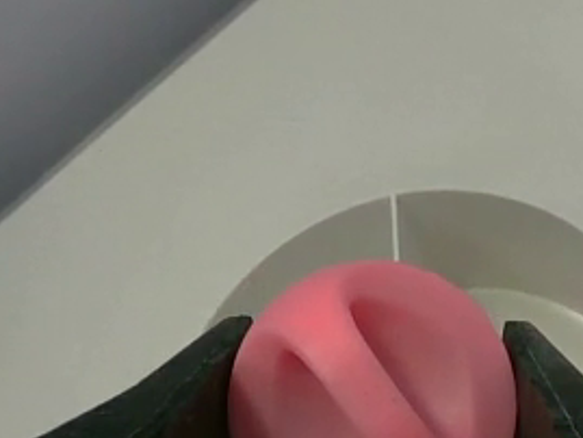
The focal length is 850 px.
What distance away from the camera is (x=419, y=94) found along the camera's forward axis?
1.306 feet

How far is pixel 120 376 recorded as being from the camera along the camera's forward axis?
38.4 centimetres

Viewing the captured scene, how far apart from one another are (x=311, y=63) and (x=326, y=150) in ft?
0.187

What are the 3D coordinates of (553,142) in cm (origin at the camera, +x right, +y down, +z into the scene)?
(11.3, -3.3, 35.6)

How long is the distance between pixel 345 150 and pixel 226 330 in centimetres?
26.5

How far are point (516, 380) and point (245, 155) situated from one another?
0.312 meters

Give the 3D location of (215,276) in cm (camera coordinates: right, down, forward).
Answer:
(-3.3, 2.6, 39.1)

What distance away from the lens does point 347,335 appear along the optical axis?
11.3 centimetres

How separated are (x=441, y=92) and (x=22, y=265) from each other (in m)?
0.223

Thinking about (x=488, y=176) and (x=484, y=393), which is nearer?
(x=484, y=393)

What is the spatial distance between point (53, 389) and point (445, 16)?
253mm

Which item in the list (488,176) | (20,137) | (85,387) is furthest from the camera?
(20,137)

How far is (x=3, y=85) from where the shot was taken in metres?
0.481

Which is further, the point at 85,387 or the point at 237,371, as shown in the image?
the point at 85,387

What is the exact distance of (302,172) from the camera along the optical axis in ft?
1.319

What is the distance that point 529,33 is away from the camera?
15.37 inches

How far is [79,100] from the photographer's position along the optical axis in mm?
511

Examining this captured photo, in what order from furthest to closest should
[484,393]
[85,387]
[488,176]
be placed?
[85,387] > [488,176] > [484,393]

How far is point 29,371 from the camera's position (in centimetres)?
40.6

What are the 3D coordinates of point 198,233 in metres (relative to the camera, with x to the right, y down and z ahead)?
(-0.042, 0.007, 0.407)

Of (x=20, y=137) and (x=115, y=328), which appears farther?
(x=20, y=137)

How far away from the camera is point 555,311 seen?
0.290 meters

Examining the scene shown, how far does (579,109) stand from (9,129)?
31.2 cm
